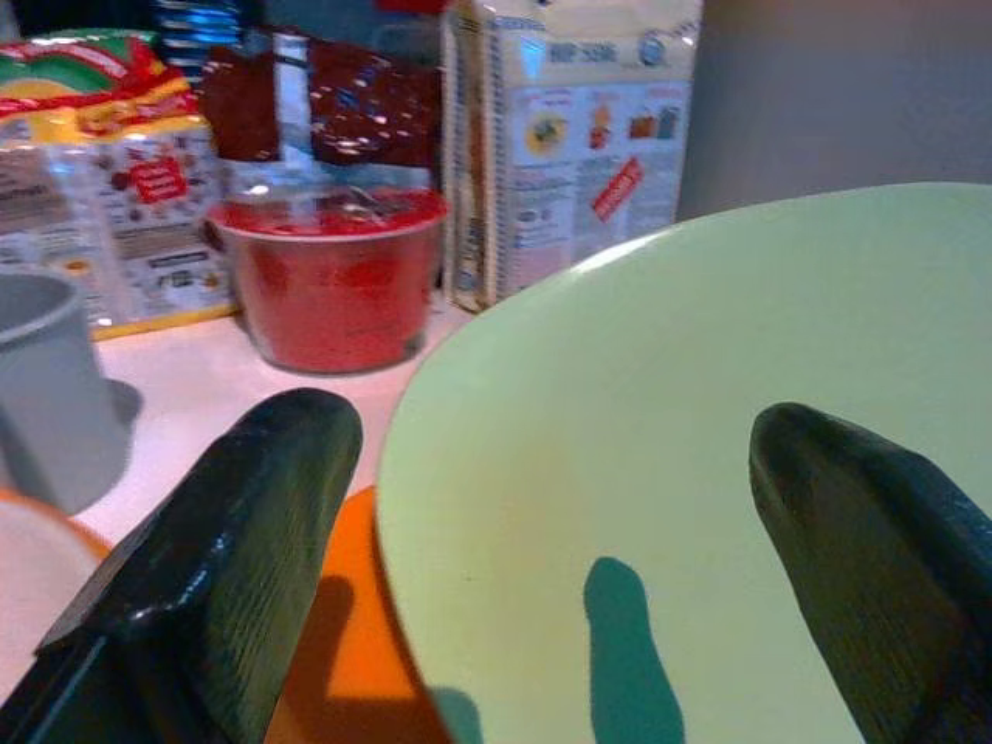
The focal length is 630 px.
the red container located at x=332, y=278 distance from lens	321 mm
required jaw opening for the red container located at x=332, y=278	109 mm
